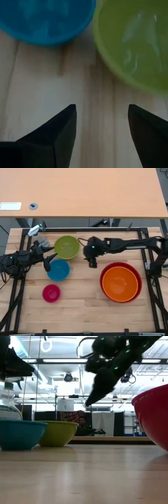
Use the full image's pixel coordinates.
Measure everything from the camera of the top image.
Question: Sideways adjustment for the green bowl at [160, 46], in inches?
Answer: Right: 4.8 inches

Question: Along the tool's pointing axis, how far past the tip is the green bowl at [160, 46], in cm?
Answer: About 18.0 centimeters

